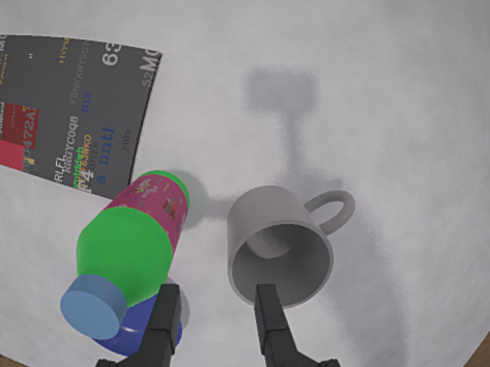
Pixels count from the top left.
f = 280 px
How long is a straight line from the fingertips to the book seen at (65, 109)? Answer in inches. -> Estimated at 8in.
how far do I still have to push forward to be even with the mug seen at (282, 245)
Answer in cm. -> 12cm from the fingertips.
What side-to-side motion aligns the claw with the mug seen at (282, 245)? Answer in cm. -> For the mug seen at (282, 245): 6cm to the right.
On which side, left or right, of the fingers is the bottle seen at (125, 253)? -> Looks like left.
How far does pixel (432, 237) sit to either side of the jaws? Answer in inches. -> Approximately 10in to the right.
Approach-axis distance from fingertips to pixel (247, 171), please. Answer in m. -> Roughly 0.13m ahead of the tips.
